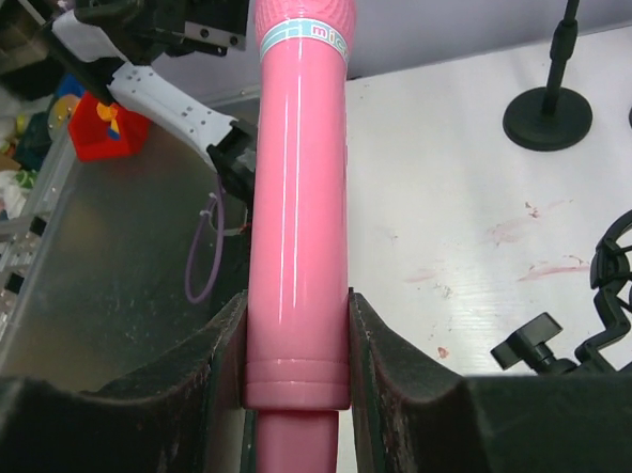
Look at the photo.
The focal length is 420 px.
> Which has the larger depth value, pixel column 371, row 214 or pixel column 165, row 231? Tell me briefly.
That's pixel column 165, row 231.
> Not the pixel distance, the real one: how far is pixel column 414, row 30 from pixel column 249, row 296? Tell me briefly.
Roughly 70.1 cm in a straight line.
> So how far away from us is pixel column 249, row 296 in this picture? Tell me briefly.
Roughly 12.8 cm.
> Tell which is farther away: pixel column 414, row 30 or pixel column 629, row 114. Tell me briefly.
Pixel column 414, row 30 is farther.
